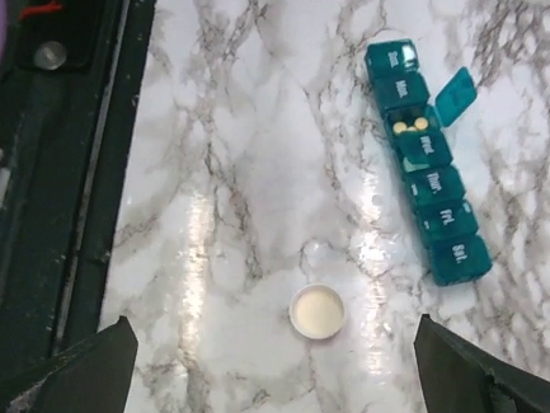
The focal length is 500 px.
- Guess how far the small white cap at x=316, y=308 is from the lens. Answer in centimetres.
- 36.3 cm
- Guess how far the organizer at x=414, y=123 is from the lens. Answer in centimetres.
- 38.4 cm
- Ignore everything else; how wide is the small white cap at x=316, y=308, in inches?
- 1.6 in
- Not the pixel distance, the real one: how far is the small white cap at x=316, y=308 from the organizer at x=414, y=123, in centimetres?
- 16.1 cm
